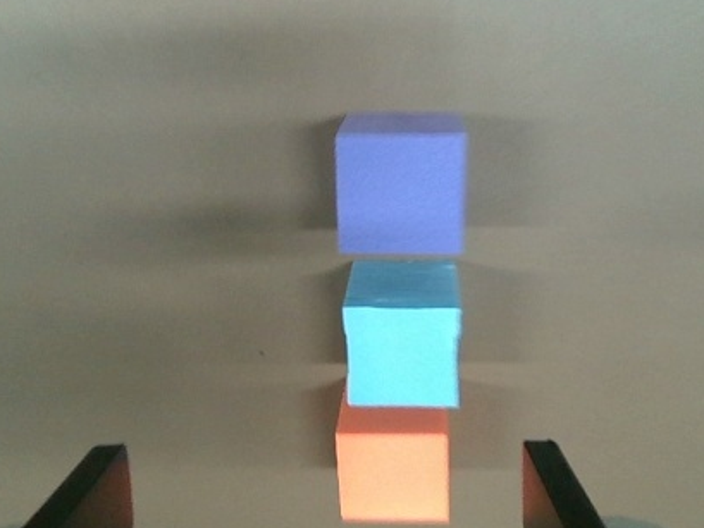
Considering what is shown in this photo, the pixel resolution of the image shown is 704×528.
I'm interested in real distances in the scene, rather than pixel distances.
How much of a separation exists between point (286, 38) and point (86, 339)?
0.230 metres

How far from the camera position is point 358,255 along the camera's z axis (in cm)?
38.9

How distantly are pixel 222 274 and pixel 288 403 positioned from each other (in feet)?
0.316

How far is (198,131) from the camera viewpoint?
1.205 ft

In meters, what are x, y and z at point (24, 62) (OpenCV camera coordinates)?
(-0.179, -0.110, 0.360)

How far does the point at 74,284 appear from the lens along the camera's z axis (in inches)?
16.33

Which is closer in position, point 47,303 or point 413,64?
point 413,64

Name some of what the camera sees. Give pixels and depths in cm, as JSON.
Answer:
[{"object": "purple block", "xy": [403, 183], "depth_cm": 30.8}, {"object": "orange block", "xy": [393, 475], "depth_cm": 37.8}, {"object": "blue block", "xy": [403, 334], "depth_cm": 34.3}]

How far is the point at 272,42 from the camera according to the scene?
0.343 m

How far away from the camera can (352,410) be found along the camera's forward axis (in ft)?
1.301

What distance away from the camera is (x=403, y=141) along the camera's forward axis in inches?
11.81

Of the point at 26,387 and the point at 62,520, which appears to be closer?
the point at 62,520

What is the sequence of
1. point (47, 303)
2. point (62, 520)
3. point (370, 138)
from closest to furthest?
point (62, 520), point (370, 138), point (47, 303)

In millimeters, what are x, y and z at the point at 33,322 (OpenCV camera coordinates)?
(-201, 36, 429)

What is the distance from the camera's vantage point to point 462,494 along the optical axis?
45.2 centimetres

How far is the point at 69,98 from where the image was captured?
1.201 ft

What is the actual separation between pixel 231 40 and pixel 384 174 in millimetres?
116

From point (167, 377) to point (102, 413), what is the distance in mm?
56
